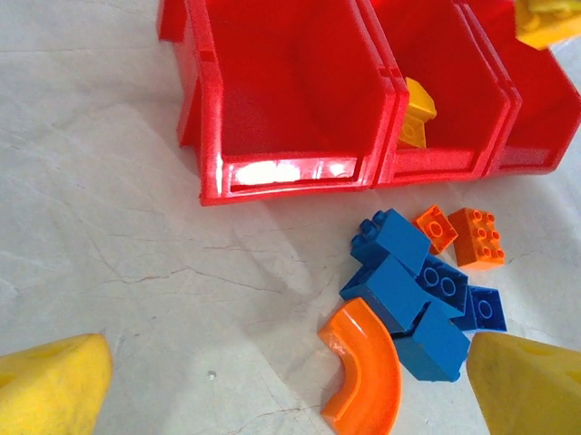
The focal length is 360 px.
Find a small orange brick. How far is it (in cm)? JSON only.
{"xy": [430, 222], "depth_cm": 28.5}
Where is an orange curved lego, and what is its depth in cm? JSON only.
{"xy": [364, 408], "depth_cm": 20.4}
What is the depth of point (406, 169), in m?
0.26
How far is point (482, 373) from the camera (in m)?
0.09
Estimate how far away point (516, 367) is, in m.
0.07
